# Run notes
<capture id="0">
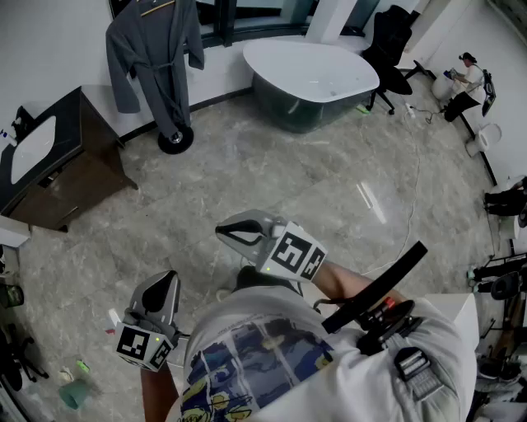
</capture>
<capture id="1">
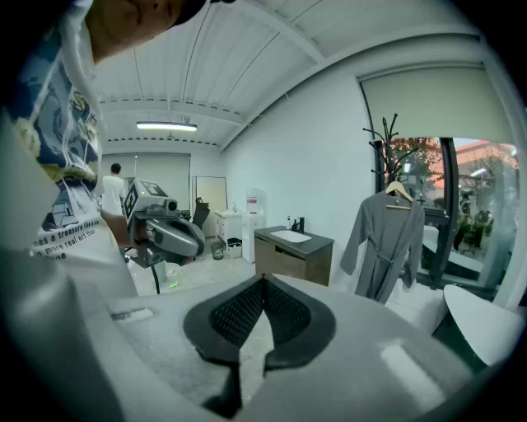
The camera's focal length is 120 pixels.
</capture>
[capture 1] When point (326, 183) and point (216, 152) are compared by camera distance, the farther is point (216, 152).
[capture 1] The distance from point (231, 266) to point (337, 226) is 1.6 m.
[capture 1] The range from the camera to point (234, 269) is 1.7 m.
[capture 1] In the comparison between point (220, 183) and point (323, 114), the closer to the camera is point (323, 114).
